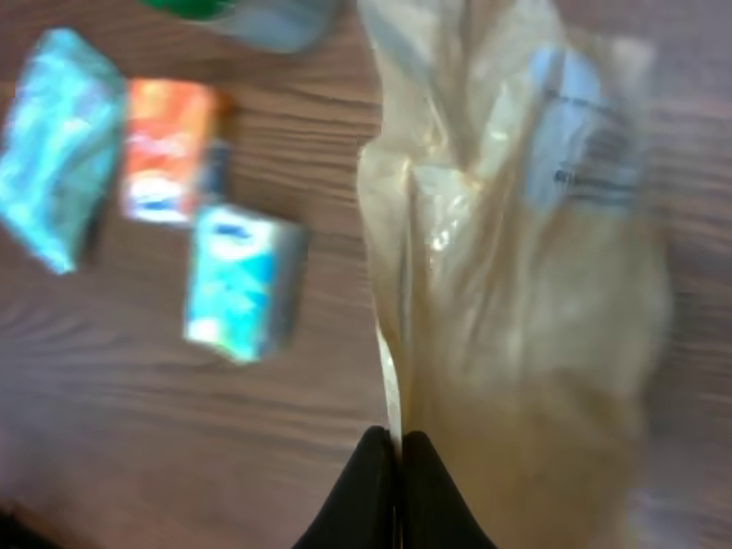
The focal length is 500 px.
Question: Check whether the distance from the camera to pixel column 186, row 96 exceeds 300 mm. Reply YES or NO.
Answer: NO

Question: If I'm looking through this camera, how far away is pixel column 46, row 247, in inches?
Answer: 12.6 in

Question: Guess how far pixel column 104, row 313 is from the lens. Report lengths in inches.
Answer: 13.8 in

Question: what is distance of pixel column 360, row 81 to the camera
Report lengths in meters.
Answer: 0.236 m

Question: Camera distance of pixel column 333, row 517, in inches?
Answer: 2.4 in

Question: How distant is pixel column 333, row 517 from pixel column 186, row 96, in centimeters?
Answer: 24.0 cm

